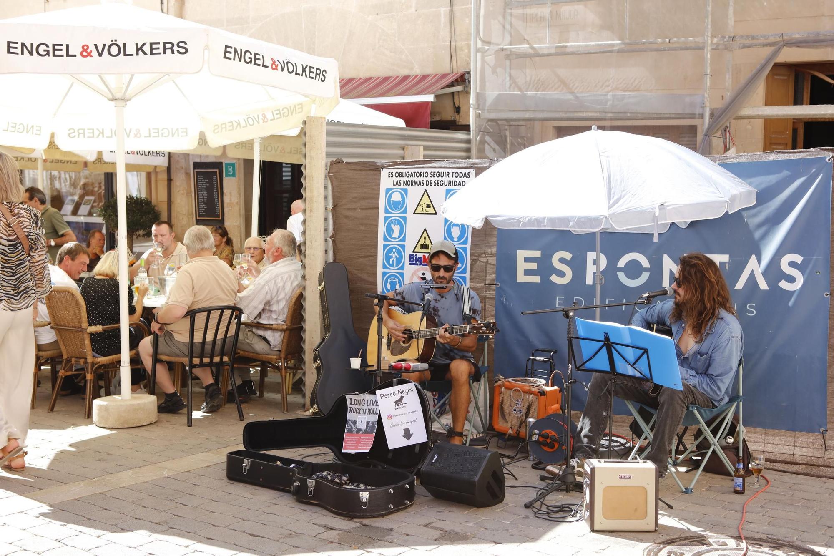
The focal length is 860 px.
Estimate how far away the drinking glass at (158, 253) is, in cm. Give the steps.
Edges: (154, 238), (154, 266)
Physical size across the line of sight ≈ 26.8 cm
Size in pixels = 266 - 238 = 28 px
Depth = focal length · physical size / size in pixels = 860 · 26.8 / 28 = 823.1 cm
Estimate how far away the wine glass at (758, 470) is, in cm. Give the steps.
Edges: (763, 456), (755, 483)
Physical size across the line of sight ≈ 17.8 cm
Size in pixels = √((763 - 755)² + (483 - 456)²) = 28 px
Depth = focal length · physical size / size in pixels = 860 · 17.8 / 28 = 546.7 cm
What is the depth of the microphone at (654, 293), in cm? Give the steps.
Edges: (639, 296), (672, 290)
Physical size across the line of sight ≈ 20.0 cm
Size in pixels = √((672 - 639)² + (296 - 290)²) = 34 px
Depth = focal length · physical size / size in pixels = 860 · 20.0 / 34 = 505.9 cm
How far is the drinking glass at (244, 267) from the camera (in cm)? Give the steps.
Edges: (243, 253), (246, 284)
Physical size across the line of sight ≈ 29.8 cm
Size in pixels = √((246 - 243)² + (284 - 253)²) = 31 px
Depth = focal length · physical size / size in pixels = 860 · 29.8 / 31 = 826.7 cm
